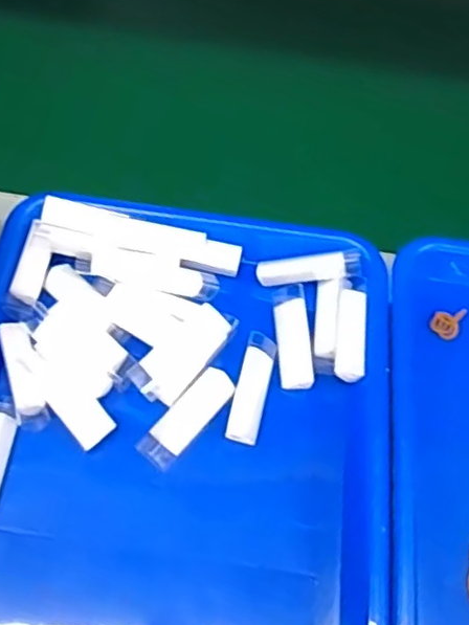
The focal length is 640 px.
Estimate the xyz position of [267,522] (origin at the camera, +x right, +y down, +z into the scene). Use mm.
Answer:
(18, 118, 365)

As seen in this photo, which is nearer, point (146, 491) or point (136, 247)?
point (146, 491)

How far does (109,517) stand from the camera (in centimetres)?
36.1

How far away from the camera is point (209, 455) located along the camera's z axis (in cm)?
37.5

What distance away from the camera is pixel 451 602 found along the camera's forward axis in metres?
0.35

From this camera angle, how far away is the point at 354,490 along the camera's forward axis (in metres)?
0.36

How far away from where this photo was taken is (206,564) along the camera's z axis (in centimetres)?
35.8

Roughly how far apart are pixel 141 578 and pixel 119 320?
14.6 cm

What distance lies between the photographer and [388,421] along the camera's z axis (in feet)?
1.21

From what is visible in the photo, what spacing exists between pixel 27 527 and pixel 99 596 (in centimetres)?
5.4

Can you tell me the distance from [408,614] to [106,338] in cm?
21.9

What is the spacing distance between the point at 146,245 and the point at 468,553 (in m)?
0.26

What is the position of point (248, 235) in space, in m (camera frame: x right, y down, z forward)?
(0.009, -0.052, 0.426)

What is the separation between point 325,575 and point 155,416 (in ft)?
0.41

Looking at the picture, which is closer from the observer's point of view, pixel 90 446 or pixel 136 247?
pixel 90 446

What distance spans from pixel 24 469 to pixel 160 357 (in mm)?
99

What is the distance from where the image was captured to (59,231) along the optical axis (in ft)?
1.32

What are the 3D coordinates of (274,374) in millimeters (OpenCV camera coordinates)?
(24, 38, 399)

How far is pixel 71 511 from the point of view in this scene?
0.36 metres

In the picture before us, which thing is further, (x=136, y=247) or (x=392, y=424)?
(x=136, y=247)

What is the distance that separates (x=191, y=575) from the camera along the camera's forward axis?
357mm
